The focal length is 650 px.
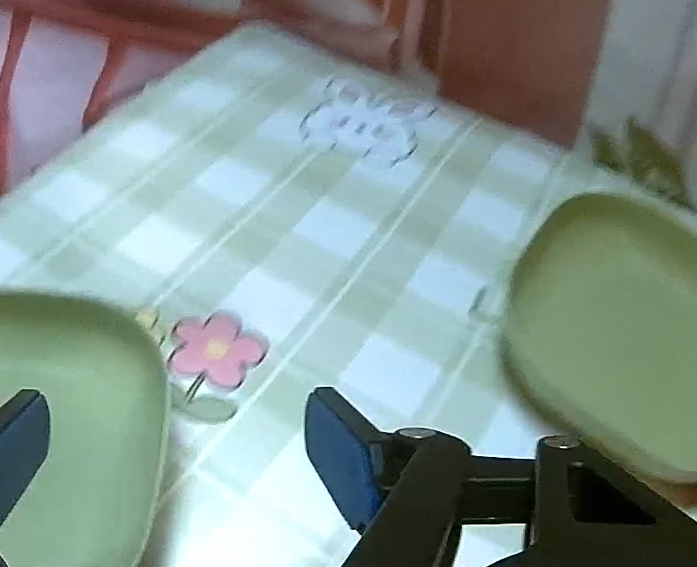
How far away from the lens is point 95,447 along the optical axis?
263mm

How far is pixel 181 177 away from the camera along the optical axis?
1.223 feet

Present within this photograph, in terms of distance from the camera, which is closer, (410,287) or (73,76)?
(410,287)

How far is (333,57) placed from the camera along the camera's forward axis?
498 millimetres

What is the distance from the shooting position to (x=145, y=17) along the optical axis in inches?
21.73

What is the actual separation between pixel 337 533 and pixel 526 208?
22.2 centimetres

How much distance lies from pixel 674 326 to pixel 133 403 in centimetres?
27.8

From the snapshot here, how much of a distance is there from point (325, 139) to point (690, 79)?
256mm

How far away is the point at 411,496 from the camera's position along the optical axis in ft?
0.266

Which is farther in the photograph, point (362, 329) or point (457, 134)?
point (457, 134)

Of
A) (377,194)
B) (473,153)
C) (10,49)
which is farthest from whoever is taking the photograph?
(10,49)

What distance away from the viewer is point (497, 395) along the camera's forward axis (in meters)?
0.297

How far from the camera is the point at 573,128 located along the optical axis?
0.472 metres

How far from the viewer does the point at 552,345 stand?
1.041 feet

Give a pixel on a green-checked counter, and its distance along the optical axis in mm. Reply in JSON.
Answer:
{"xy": [295, 203], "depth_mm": 368}

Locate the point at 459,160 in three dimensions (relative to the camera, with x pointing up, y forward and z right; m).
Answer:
(0.075, 0.412, 0.072)

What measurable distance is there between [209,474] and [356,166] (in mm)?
206

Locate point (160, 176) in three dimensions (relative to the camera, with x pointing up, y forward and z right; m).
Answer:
(0.062, 0.371, -0.108)
